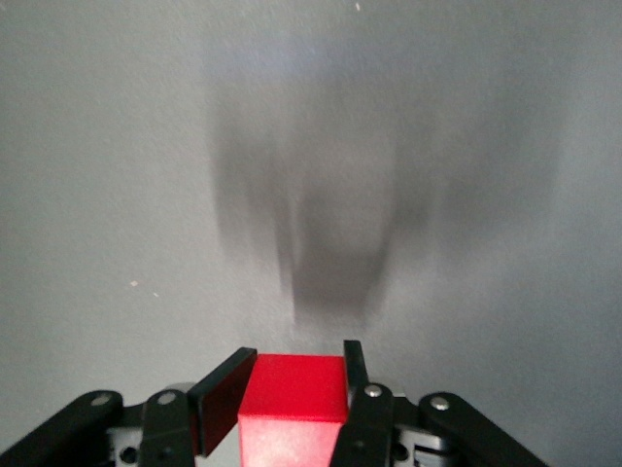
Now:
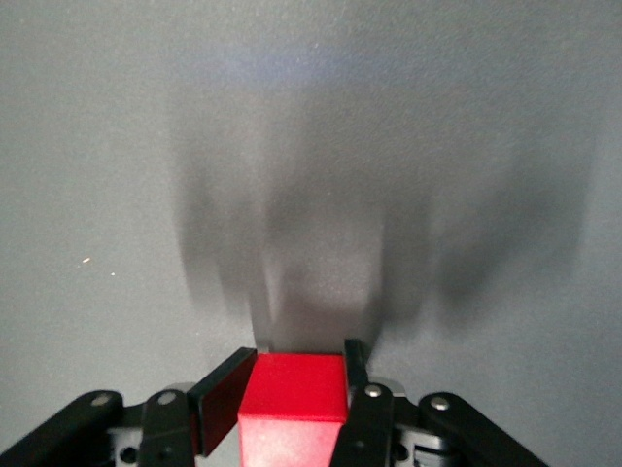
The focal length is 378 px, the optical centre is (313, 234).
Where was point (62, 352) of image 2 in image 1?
[106, 360]
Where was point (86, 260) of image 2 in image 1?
[132, 284]
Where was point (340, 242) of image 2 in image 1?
[340, 272]
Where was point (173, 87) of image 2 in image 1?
[212, 154]
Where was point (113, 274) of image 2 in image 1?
[154, 296]
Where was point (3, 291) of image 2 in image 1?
[59, 309]
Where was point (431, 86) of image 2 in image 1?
[410, 159]
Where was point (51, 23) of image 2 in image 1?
[119, 105]
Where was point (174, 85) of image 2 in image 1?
[213, 152]
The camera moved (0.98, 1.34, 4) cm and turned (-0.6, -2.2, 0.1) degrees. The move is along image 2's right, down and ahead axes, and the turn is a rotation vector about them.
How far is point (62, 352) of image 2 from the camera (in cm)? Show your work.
Match in image 1: (106, 360)
Lens distortion: small
Corrected for the turn = (106, 360) rotated by (0.6, 2.2, -0.1) degrees = (125, 354)
Disparity in x = 125 − 62 = 63 px
Pixels from centre = 125 − 313 = -188 px
Depth = (focal length × move right − pixels from centre × move ahead) ÷ disparity = (378 × 0.98 − (-188) × 4) ÷ 63 = (370.44 − (-752)) ÷ 63 = 1122.44 ÷ 63 = 17.8 cm
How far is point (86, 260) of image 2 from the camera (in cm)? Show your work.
Match in image 1: (132, 284)
Lens distortion: small
Corrected for the turn = (132, 284) rotated by (0.6, 2.2, -0.1) degrees = (150, 279)
Disparity in x = 150 − 86 = 64 px
Pixels from centre = 150 − 313 = -163 px
Depth = (focal length × move right − pixels from centre × move ahead) ÷ disparity = (378 × 0.98 − (-163) × 4) ÷ 64 = (370.44 − (-652)) ÷ 64 = 1022.44 ÷ 64 = 16.0 cm
